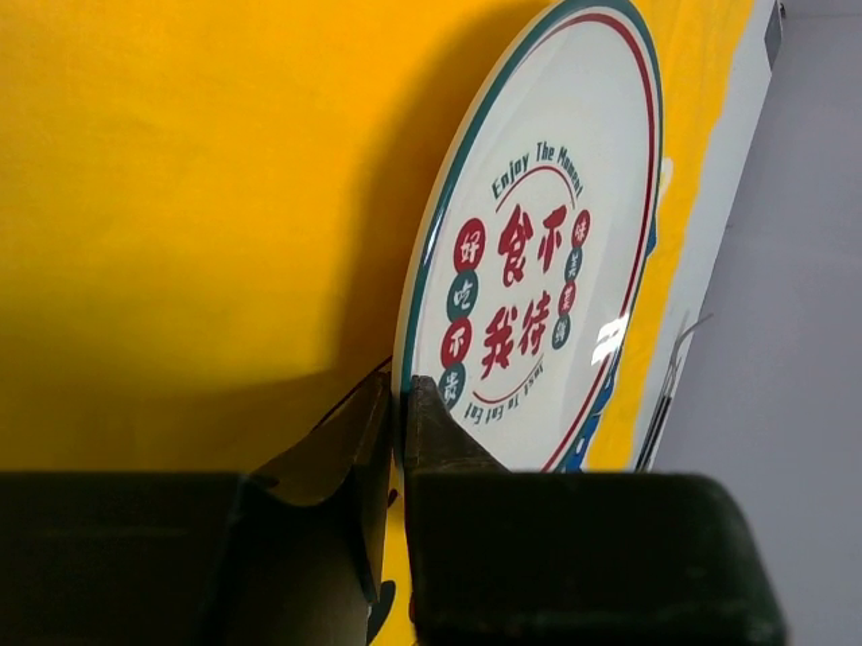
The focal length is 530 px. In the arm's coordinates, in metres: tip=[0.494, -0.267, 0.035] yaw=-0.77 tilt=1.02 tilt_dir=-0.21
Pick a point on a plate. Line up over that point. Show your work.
Plate: at (536, 238)
Going straight down, the gripper lands at: (374, 377)
Gap right in the image ≈ 0.087 m
Gap up in the image ≈ 0.024 m
Image right, in the arm's axes = (cos(yaw), sin(yaw)) = (cos(-0.77), sin(-0.77)) = (0.718, -0.696)
Image up, in the arm's axes = (-sin(yaw), cos(yaw)) = (0.696, 0.718)
Move = gap right × image right + gap up × image up = 0.087 × (0.718, -0.696) + 0.024 × (0.696, 0.718) = (0.079, -0.043) m
New position = tip + move = (0.494, -0.267) + (0.079, -0.043) = (0.573, -0.310) m
Length of the move = √(0.079² + (-0.043)²) = 0.090 m
Lined up already (within 0.02 m)? 0.090 ≥ 0.02, so no
